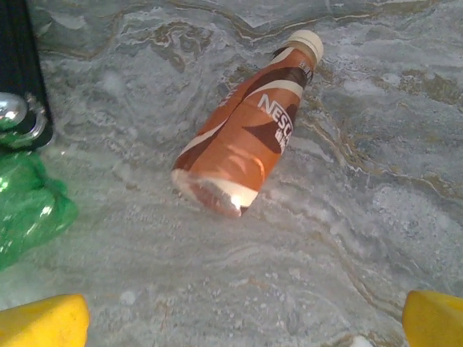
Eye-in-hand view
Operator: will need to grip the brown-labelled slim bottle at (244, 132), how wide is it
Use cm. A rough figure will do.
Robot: 5 centimeters or so.
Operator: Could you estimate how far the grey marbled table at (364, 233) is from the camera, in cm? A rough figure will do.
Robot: About 26 centimeters.
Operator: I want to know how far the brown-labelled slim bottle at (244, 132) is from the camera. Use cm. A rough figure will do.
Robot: It's 20 centimeters away.
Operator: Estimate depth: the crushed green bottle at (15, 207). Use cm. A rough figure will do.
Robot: It's 19 centimeters away.
